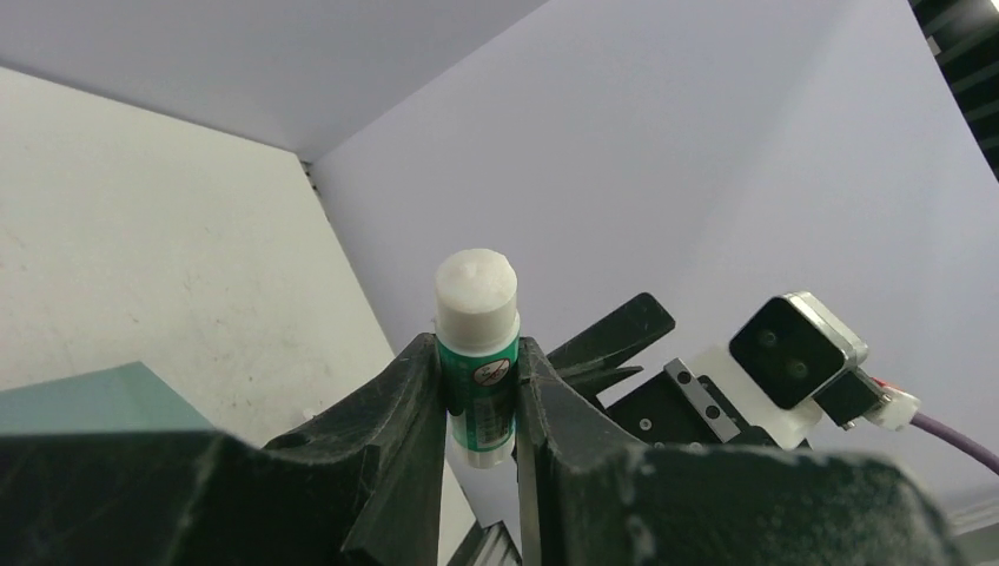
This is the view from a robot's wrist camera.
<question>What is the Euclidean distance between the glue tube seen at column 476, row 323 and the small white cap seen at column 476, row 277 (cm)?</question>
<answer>About 1.0 cm apart.</answer>
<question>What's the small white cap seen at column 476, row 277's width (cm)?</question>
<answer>1.6 cm</answer>
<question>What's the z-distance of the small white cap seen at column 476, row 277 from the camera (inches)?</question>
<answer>4.2 in or so.</answer>
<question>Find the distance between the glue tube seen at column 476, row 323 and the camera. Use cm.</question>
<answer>The glue tube seen at column 476, row 323 sits about 10.6 cm away.</answer>
